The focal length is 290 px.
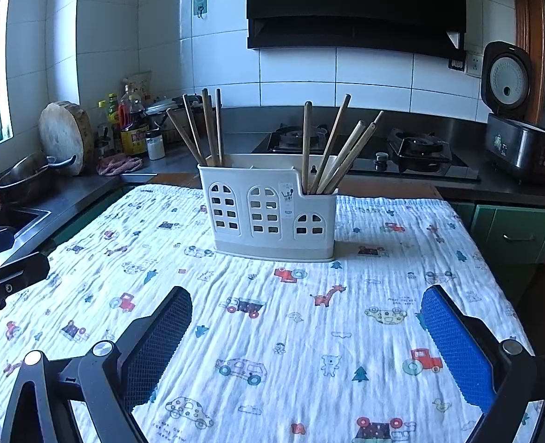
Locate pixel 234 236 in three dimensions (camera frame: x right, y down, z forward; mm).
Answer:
(-57, 22, 427)

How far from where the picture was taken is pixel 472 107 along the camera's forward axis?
95.9 cm

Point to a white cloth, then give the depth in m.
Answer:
[282,334], 0.302 m

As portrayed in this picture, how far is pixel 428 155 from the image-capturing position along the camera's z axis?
849 mm

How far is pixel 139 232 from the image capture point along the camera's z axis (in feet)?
1.697

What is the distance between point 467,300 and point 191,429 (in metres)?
0.357

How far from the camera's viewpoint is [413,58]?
0.936 meters

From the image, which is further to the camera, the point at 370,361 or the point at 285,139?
the point at 285,139

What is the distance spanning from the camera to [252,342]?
0.969 feet

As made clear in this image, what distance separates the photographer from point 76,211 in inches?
28.21

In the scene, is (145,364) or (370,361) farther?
(370,361)

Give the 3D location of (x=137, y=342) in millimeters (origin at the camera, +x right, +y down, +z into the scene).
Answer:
(-42, 37, 75)

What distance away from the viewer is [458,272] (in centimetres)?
35.8

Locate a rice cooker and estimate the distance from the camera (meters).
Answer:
[519,144], 0.638 meters

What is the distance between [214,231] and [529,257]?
97.7 centimetres

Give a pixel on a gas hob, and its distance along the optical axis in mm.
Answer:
(415, 159), 847 mm

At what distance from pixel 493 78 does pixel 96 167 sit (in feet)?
5.059

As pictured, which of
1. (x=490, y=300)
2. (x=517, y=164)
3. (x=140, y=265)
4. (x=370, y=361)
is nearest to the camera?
(x=370, y=361)

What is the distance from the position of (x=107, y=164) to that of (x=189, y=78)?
1.939 ft

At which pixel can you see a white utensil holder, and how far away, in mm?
[271,213], 389 mm

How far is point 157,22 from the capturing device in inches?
42.32
